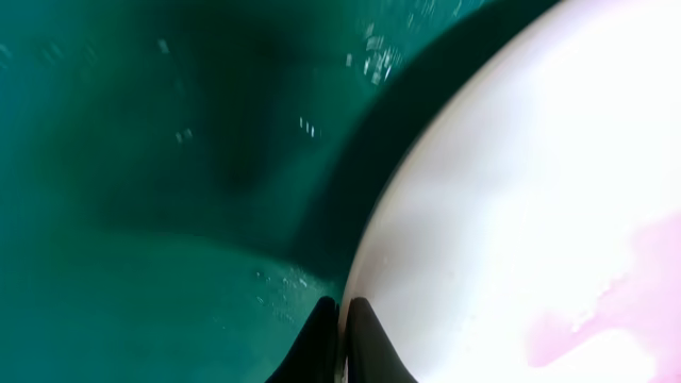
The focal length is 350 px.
Is the wet tray floor located at [160, 160] less than 2 in from the camera?
no
How far into the scene is the plate located at [532, 192], counting from the camera?
around 4.0 in
How far does the point at [203, 17] lie from the point of view of this shot?
around 3.1 in
Work out which of the point at [475, 306] and the point at [150, 50] is closer to the camera.
the point at [150, 50]
Say the depth of the point at [259, 331].
around 4.3 in
camera-to-point at [442, 266] minus camera-to-point at [325, 25]?
around 0.9 in
Give me the range from the camera to the point at [132, 328].
around 4.1 in
Between the plate located at [532, 192] and the point at [150, 50], how far is it?
around 4.2 in
